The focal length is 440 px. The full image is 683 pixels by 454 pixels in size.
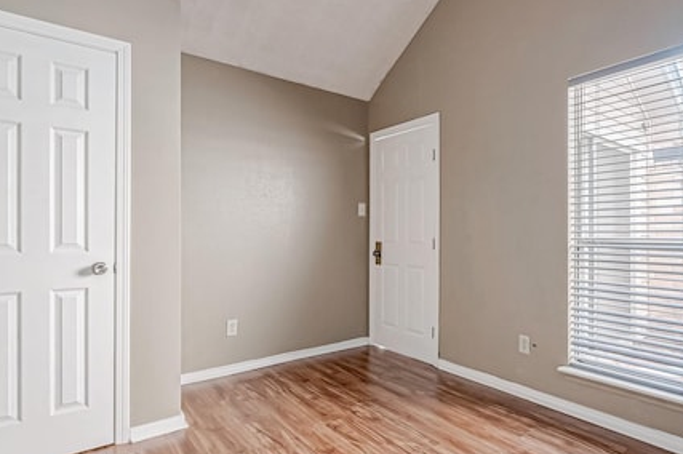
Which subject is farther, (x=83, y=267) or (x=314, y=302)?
(x=314, y=302)

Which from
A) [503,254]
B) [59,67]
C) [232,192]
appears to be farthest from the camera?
[232,192]

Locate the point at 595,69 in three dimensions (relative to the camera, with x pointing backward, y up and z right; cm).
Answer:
(-244, 94, 153)

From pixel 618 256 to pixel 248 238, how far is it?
9.03ft

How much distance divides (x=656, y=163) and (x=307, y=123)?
9.18 feet

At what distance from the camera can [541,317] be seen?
9.06 feet

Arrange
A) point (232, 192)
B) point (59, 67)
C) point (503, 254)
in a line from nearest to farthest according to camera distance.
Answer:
point (59, 67) → point (503, 254) → point (232, 192)

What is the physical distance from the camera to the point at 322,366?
12.2 feet

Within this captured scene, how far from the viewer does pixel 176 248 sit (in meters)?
2.73

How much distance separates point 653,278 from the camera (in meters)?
2.20

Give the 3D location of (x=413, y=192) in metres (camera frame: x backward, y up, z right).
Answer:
(-3.86, 0.31, 0.67)

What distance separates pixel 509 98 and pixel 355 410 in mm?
2373

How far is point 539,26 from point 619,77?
0.68m

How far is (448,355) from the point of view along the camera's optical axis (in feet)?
11.4

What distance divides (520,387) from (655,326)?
101cm

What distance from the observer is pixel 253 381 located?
3.43 meters

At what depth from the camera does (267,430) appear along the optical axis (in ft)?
8.46

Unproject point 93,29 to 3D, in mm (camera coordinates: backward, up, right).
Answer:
(-2500, 1035, -1274)

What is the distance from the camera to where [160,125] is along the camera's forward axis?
2.67 metres

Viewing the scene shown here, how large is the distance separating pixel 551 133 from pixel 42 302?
301 centimetres

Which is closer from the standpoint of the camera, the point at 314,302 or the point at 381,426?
the point at 381,426

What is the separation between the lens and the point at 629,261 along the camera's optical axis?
2.30m

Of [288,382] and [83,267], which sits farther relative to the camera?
[288,382]
